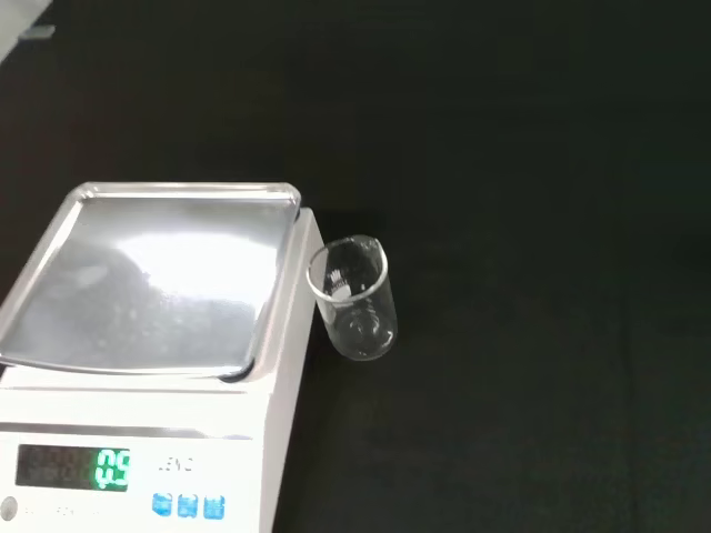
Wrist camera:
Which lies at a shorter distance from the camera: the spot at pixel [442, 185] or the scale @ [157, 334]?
The scale @ [157, 334].
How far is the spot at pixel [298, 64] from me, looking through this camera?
Approximately 0.712 m.
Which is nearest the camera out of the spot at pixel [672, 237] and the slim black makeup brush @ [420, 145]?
Not in the image.
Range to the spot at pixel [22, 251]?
Approximately 0.598 m.
